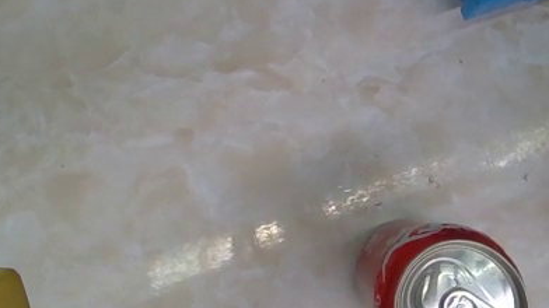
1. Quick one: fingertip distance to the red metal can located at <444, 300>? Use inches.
5.8
